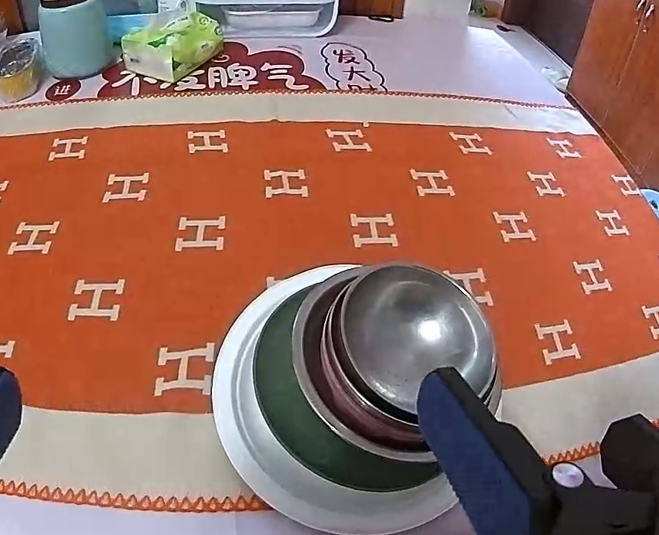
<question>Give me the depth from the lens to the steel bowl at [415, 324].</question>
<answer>Approximately 306 mm.</answer>
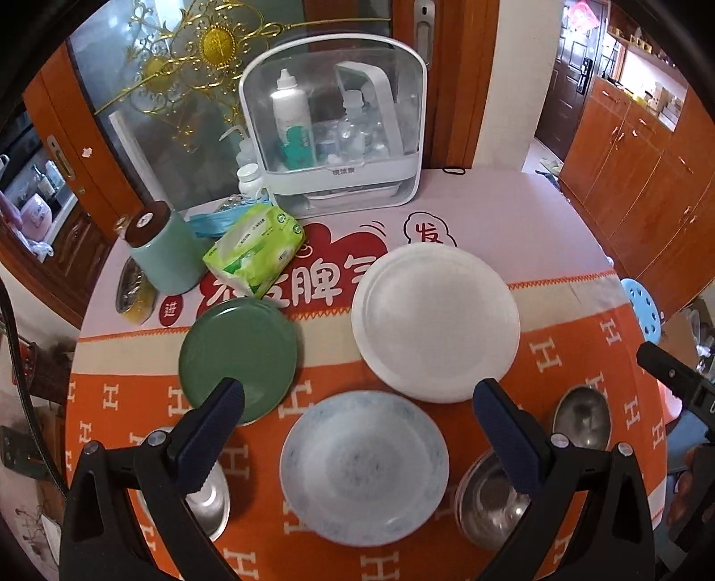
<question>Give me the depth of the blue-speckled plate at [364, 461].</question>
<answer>Approximately 276 mm.</answer>
